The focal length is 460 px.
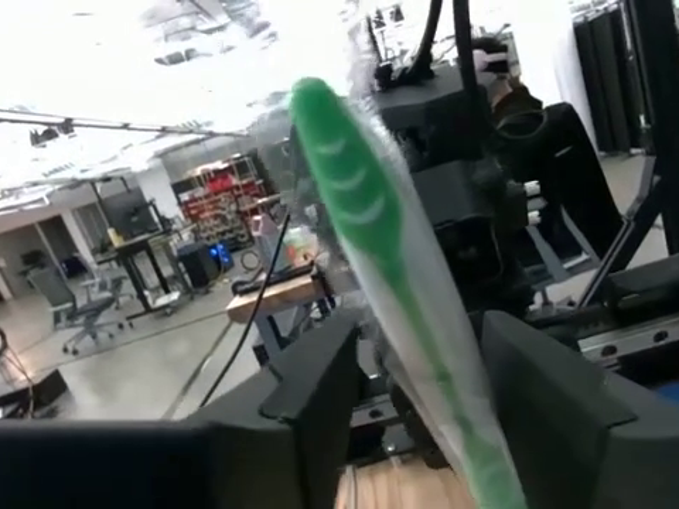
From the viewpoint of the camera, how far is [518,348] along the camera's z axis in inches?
3.23

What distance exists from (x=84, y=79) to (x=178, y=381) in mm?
3516

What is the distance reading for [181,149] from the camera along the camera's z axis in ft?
18.393

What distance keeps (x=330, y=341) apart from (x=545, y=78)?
5769 mm

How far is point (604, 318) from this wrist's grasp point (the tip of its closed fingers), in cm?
11.1

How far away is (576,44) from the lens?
4.814 metres

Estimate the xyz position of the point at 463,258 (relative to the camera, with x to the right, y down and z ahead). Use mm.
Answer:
(49, 1, 177)

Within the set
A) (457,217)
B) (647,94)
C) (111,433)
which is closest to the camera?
(111,433)

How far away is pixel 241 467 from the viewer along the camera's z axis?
40 mm

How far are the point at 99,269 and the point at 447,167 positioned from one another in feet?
19.890

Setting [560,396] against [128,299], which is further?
[128,299]

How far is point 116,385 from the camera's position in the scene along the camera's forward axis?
13.930 ft

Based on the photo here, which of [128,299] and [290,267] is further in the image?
[128,299]

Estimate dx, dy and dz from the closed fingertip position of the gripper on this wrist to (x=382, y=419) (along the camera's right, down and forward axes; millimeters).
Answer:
(-1, 55, 98)

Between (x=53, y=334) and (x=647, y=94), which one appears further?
(x=53, y=334)

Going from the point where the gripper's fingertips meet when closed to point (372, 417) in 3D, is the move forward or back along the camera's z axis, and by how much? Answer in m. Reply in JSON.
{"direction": "forward", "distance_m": 0.098}

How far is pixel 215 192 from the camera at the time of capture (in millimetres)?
5719

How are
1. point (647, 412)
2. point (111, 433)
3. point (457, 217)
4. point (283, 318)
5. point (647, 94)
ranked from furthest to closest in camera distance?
point (283, 318) → point (647, 94) → point (457, 217) → point (647, 412) → point (111, 433)

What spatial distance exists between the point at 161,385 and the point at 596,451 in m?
4.229

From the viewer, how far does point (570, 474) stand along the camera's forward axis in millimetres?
65

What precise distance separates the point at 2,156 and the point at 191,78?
2086mm

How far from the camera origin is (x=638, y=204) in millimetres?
518

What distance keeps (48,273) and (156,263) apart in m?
1.104

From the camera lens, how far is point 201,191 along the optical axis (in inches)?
224.68

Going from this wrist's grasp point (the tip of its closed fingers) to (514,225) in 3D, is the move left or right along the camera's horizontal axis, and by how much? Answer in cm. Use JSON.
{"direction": "right", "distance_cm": 4.9}

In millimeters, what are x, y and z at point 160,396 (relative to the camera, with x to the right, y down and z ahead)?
(-1373, 1102, 3671)

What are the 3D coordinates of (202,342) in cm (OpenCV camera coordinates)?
(-130.2, 85.4, 455.3)
